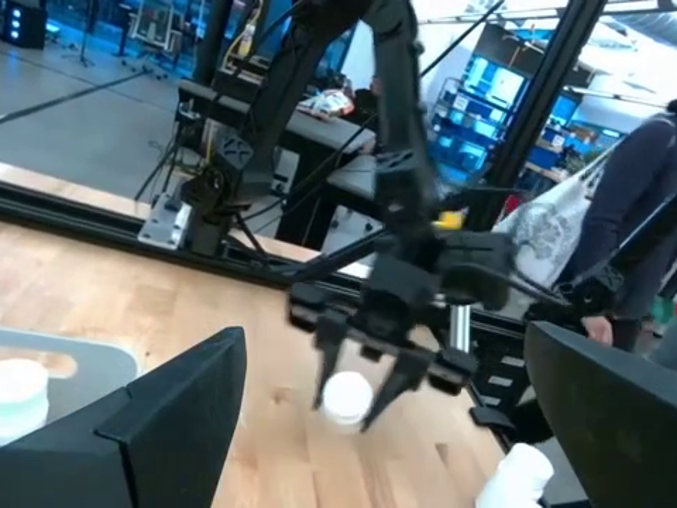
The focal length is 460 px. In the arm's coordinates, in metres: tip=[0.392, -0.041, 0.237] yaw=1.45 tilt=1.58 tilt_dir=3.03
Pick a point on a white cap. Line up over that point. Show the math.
White cap: pixel (347, 394)
Spot straight below the gripper: below the image
Offset right in the image ≈ 0.057 m
Offset up in the image ≈ 0.220 m
Image right, in the arm's axes = (cos(yaw), sin(yaw)) = (cos(1.45), sin(1.45)) = (0.121, 0.993)
Image up, in the arm's axes = (-sin(yaw), cos(yaw)) = (-0.993, 0.121)
Move = offset right × image right + offset up × image up = 0.057 × (0.121, 0.993) + 0.220 × (-0.993, 0.121) = (-0.212, 0.083) m
Goal = tip + move = (0.392, -0.041) + (-0.212, 0.083) = (0.180, 0.042) m
Length of the move = √((-0.212)² + 0.083²) = 0.228 m
Already lined up (within 0.02 m)? 0.228 ≥ 0.02, so no
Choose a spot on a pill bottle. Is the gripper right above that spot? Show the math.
Pill bottle: pixel (6, 414)
Spot straight below the gripper: below the image
Offset right in the image ≈ -0.144 m
Offset up in the image ≈ 0.109 m
Image right, in the arm's axes = (cos(yaw), sin(yaw)) = (cos(1.45), sin(1.45)) = (0.121, 0.993)
Image up, in the arm's axes = (-sin(yaw), cos(yaw)) = (-0.993, 0.121)
Move = offset right × image right + offset up × image up = -0.144 × (0.121, 0.993) + 0.109 × (-0.993, 0.121) = (-0.126, -0.130) m
Goal = tip + move = (0.392, -0.041) + (-0.126, -0.130) = (0.266, -0.171) m
Length of the move = √((-0.126)² + (-0.130)²) = 0.181 m
Lined up (within 0.02 m)? 0.181 ≥ 0.02, so no
